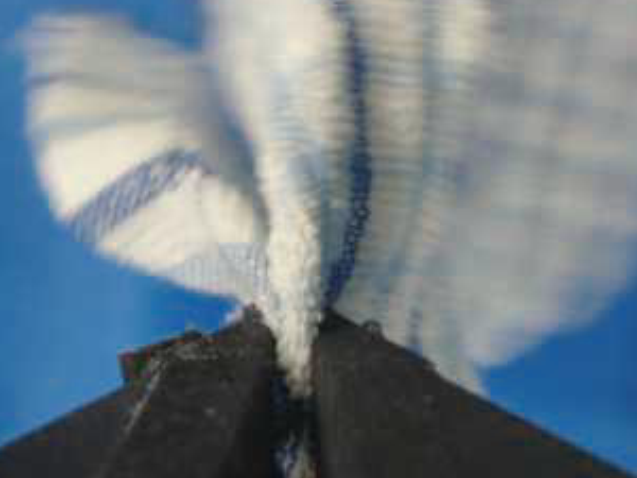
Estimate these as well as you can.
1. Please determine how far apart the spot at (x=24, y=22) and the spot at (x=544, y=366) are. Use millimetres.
Just about 139 millimetres.
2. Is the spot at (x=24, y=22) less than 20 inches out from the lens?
Yes
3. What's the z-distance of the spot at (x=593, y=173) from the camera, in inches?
The depth is 11.9 inches.
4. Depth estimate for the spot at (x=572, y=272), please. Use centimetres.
Somewhere near 30.4 centimetres.
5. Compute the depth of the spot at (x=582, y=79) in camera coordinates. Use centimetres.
I'd say 30.0 centimetres.
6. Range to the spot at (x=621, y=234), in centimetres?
Close to 30.5 centimetres.
